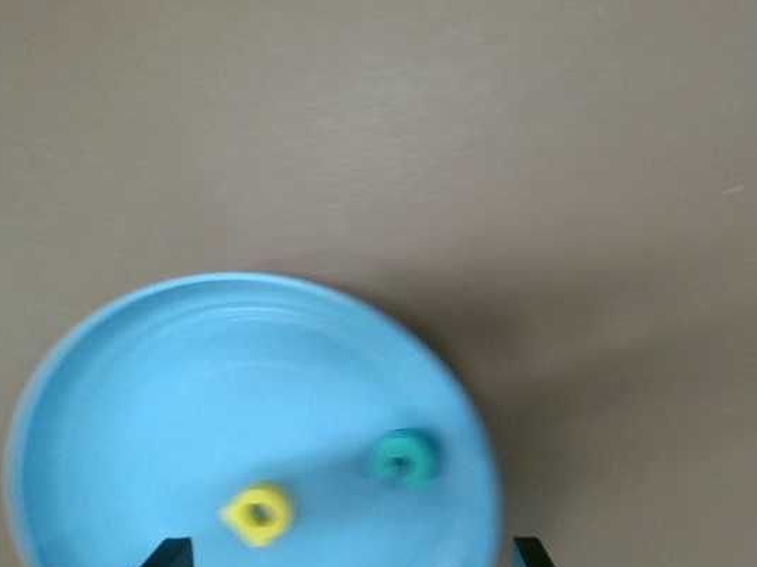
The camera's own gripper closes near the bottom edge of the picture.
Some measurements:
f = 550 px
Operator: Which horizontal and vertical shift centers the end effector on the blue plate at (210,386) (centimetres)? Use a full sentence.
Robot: In the plane perpendicular to the gripper's axis, the tool must move to align with the blue plate by 6.5 centimeters left and 3.9 centimeters up.
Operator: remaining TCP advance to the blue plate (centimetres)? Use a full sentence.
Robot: Measured along the approach axis, the fingertips are short of the blue plate by 6.8 centimeters.
